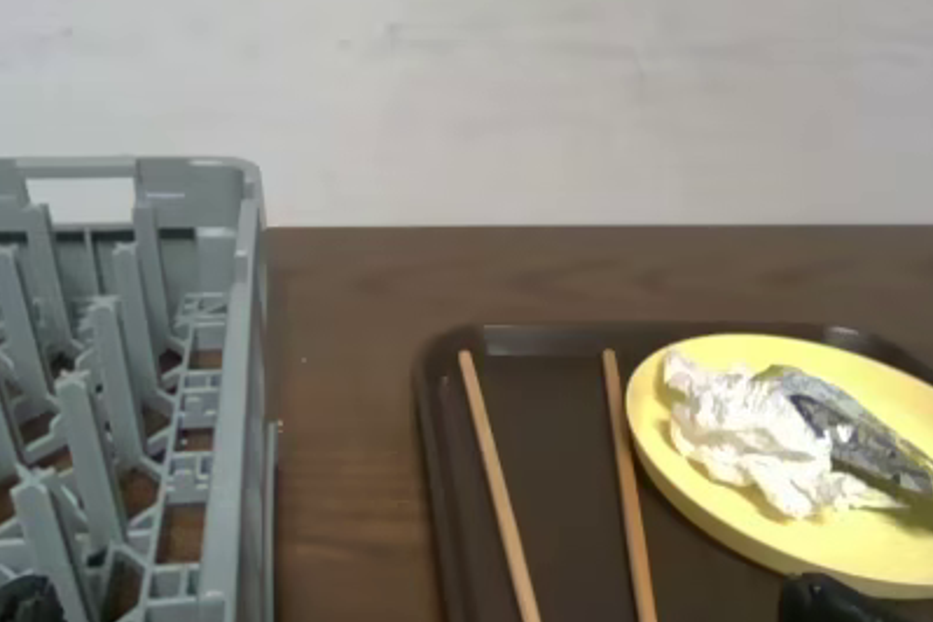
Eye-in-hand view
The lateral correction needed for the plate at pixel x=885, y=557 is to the right.
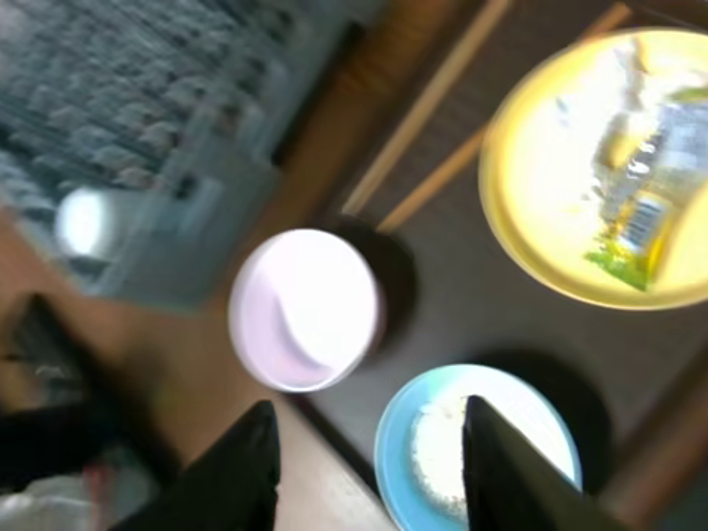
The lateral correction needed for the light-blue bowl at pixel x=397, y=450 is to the right.
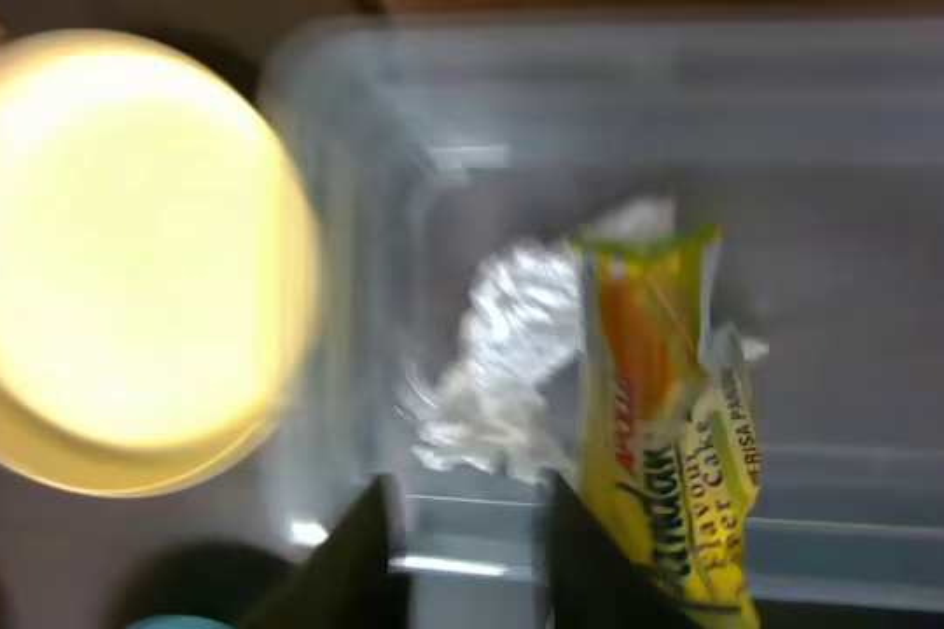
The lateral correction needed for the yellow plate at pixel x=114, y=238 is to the left.
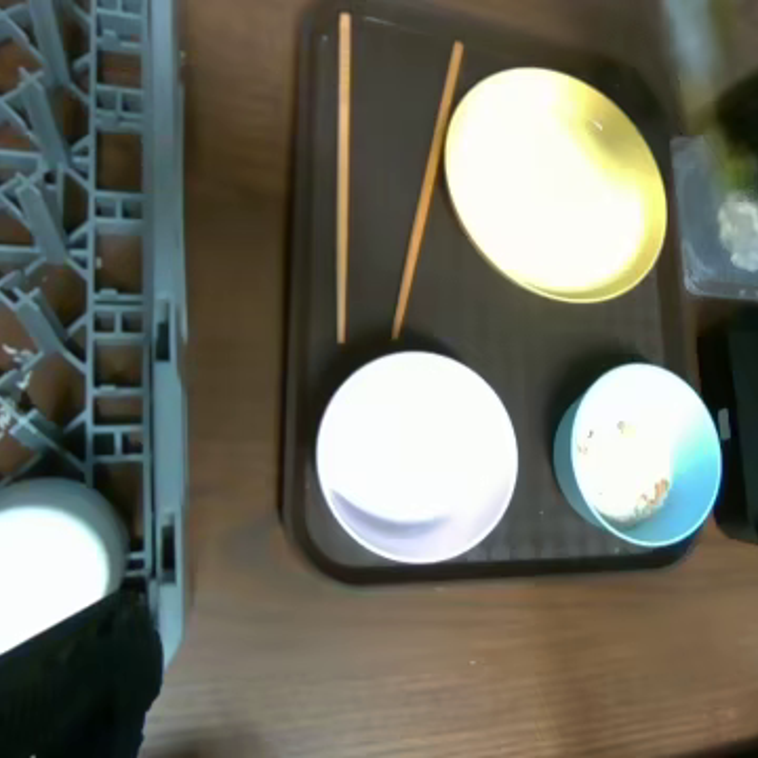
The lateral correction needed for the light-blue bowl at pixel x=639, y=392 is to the right.
